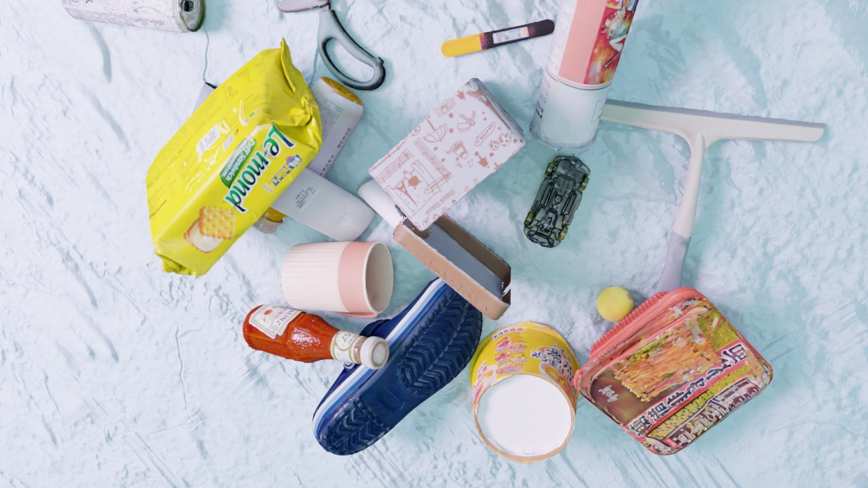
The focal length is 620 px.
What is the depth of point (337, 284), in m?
0.692
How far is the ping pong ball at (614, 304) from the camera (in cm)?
70.8
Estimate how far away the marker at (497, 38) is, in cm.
67.3
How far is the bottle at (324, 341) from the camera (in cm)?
71.8
